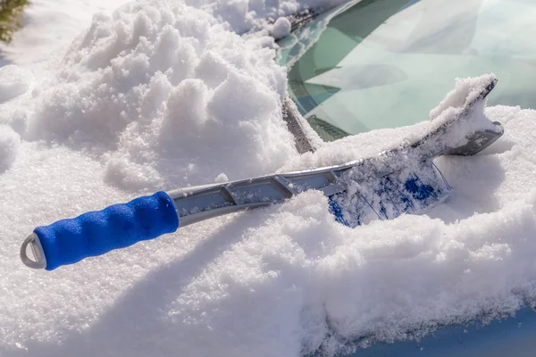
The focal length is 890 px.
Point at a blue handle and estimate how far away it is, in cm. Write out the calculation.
Location: (107, 228)
Opposite edges: (43, 248), (175, 211)
Size in pixels = √((175 − 43)² + (248 − 211)²) = 137 px
Real size ≈ 10.8 cm
Distance = focal length × real size / size in pixels = 890 × 10.8 / 137 = 70.2 cm
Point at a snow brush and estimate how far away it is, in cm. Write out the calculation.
Location: (339, 183)
Opposite edges: (20, 254), (499, 133)
Size in pixels = √((499 − 20)² + (254 − 133)²) = 494 px
Real size ≈ 45.5 cm
Distance = focal length × real size / size in pixels = 890 × 45.5 / 494 = 82.0 cm
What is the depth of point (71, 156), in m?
0.876
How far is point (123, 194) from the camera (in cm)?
81.8
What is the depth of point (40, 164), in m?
0.865
